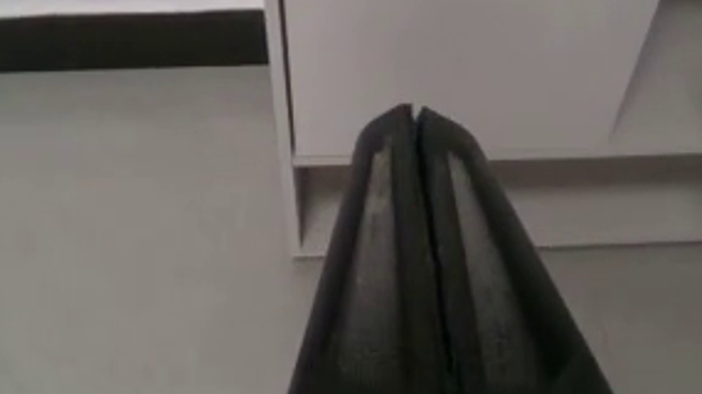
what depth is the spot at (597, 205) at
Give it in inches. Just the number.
28.6
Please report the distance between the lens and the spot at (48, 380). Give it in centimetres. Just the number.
64.7
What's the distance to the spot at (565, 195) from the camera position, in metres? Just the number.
0.725
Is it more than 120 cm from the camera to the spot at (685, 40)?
no
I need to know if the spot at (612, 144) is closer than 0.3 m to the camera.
no
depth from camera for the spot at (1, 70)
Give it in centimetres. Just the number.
80.9
